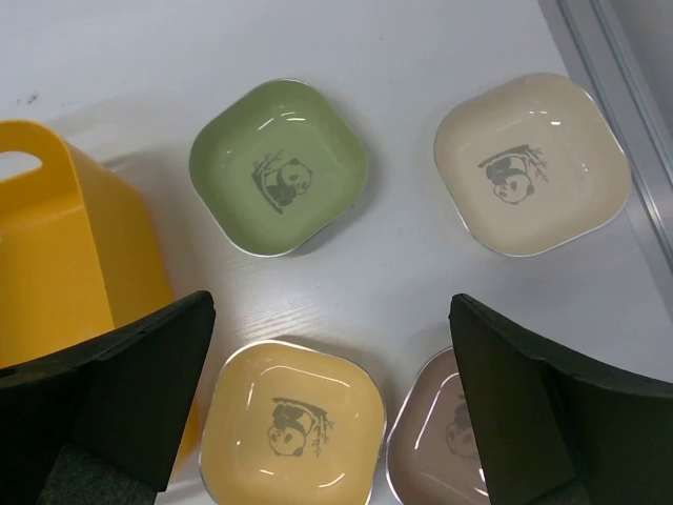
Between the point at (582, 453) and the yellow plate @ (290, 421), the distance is 33.0 cm.
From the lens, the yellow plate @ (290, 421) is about 36.2 cm away.
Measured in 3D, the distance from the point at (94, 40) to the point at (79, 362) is 47.8 cm.
